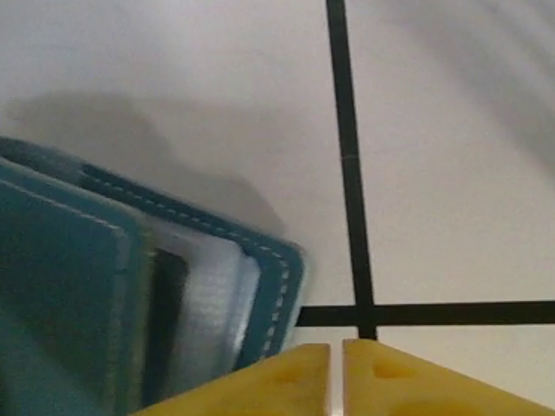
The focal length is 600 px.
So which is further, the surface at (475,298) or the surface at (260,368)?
The surface at (475,298).
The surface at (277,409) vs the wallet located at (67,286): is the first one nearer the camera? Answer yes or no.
Yes.
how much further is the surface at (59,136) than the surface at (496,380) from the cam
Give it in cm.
3.9 centimetres.
